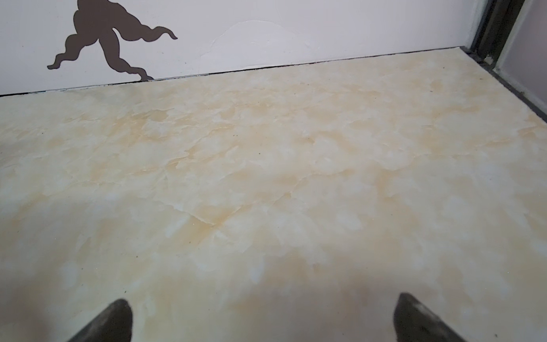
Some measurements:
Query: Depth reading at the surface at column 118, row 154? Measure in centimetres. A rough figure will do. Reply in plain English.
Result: Looking through the camera, the surface at column 118, row 154 is about 31 cm away.
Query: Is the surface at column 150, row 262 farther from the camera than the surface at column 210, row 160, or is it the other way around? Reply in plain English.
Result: For the surface at column 150, row 262 versus the surface at column 210, row 160, the deeper object is the surface at column 210, row 160.
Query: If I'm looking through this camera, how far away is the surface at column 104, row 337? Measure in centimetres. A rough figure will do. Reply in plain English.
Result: Along the camera's viewing axis, the surface at column 104, row 337 is 8 cm out.
